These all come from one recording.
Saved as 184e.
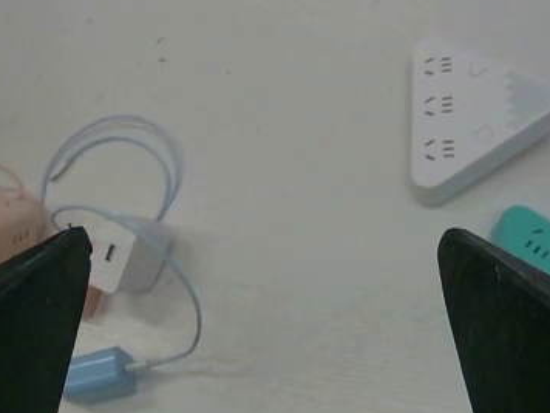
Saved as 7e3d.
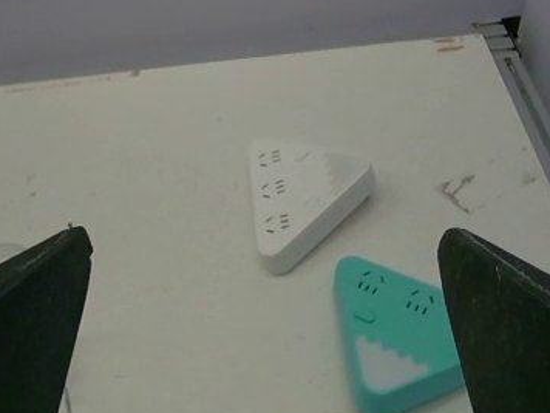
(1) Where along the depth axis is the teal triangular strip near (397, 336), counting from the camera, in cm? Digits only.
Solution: 45.7
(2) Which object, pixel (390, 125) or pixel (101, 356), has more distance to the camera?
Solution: pixel (390, 125)
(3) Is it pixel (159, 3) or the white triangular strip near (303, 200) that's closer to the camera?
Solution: white triangular strip near (303, 200)
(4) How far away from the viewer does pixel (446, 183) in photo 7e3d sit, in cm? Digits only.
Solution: 60.1
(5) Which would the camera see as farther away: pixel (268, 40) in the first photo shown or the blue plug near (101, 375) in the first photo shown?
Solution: pixel (268, 40) in the first photo shown
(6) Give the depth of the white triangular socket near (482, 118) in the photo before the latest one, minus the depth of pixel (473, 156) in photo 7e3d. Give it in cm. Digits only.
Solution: -14.5
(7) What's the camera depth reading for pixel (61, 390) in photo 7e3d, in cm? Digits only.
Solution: 13.2
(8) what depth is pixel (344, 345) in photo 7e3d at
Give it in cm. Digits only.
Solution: 49.8
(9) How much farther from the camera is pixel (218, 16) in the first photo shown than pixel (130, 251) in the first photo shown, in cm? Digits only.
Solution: 17.8
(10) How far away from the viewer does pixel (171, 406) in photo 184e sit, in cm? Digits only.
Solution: 44.5
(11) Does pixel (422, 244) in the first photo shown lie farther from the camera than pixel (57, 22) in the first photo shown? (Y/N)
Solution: N.
